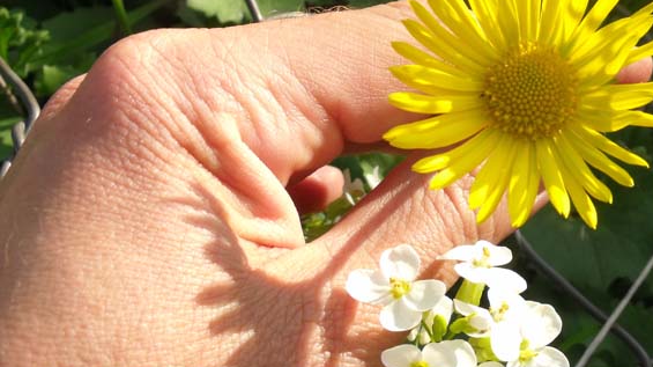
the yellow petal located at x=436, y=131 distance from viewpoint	273 millimeters
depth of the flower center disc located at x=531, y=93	278 millimeters
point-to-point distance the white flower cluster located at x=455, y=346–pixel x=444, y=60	50 millimeters
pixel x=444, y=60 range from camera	280 millimeters
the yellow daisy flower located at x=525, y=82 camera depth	279 millimeters
